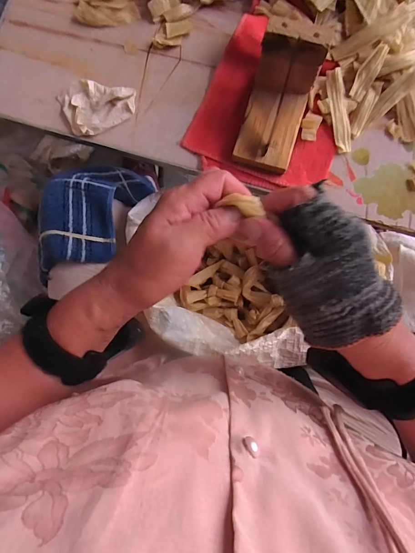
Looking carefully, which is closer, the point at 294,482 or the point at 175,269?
the point at 294,482

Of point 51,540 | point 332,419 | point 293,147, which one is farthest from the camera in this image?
point 293,147

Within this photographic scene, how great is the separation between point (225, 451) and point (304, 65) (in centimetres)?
33.7

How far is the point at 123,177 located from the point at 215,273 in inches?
7.82

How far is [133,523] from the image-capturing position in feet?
0.438

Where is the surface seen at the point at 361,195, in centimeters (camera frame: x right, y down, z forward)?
(16.8, -8.8, 35.3)

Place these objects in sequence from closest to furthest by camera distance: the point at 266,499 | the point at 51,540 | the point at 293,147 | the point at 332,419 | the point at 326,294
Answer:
the point at 51,540
the point at 266,499
the point at 326,294
the point at 332,419
the point at 293,147

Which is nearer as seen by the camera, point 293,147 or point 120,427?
point 120,427

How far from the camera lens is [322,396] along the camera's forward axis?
41.2 centimetres

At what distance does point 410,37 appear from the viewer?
346 mm

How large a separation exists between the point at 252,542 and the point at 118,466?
67 millimetres

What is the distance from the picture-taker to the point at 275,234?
0.211 m

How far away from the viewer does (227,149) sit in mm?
352

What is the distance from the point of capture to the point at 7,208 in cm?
48.6

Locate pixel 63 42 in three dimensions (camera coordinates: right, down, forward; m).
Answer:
(-0.172, -0.279, 0.384)

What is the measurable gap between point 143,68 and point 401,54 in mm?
280

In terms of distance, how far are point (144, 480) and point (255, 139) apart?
0.319 m

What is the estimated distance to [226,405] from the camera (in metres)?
0.214

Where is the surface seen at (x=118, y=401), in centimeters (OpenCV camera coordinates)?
(-5.3, 7.4, 19.2)

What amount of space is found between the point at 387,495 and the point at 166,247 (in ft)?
0.631

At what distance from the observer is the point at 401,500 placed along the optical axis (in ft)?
0.590

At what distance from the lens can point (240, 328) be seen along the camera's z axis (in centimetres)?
48.1

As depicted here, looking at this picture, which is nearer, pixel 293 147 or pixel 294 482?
pixel 294 482
